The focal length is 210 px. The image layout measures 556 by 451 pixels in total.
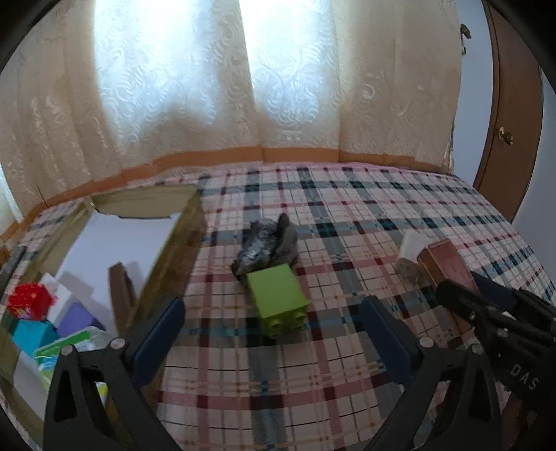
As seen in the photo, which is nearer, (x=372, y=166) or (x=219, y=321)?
(x=219, y=321)

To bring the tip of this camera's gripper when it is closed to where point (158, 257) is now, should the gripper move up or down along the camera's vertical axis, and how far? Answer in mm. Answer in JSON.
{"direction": "up", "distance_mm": 21}

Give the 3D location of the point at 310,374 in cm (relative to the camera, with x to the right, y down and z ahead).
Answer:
(2.6, 9.2, 11.9)

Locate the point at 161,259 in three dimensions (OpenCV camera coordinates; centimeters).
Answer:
(-7.8, 1.5, 13.4)

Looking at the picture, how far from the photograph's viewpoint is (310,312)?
0.16 metres

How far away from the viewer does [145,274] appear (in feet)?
0.58

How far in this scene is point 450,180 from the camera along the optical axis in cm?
36.9

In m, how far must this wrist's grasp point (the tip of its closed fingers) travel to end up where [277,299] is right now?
0.006

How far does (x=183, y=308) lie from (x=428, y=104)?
1.692 ft

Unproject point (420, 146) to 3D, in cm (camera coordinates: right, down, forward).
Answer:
(33.3, -20.4, 35.9)

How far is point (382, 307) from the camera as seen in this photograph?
0.09 meters

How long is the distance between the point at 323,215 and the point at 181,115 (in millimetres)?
294

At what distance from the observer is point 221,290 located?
17.4cm

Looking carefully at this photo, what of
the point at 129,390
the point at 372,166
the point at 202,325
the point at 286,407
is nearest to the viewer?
the point at 129,390

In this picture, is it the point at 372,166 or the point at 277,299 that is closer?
the point at 277,299

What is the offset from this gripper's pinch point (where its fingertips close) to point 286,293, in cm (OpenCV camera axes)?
(1.0, 0.2, 0.5)

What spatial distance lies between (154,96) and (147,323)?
0.38 metres

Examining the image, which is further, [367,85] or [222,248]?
[367,85]

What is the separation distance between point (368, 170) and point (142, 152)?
1.399 ft

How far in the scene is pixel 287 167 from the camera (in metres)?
0.36

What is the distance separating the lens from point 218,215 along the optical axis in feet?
0.85

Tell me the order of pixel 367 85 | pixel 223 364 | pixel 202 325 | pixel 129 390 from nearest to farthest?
pixel 129 390 → pixel 223 364 → pixel 202 325 → pixel 367 85

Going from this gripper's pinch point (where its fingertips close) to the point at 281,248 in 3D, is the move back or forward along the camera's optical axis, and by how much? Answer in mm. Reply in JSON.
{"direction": "forward", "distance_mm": 36}

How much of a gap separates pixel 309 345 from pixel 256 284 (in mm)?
59

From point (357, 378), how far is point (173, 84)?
45.2 centimetres

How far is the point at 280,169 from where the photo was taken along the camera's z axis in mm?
356

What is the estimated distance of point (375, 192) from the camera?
0.30 m
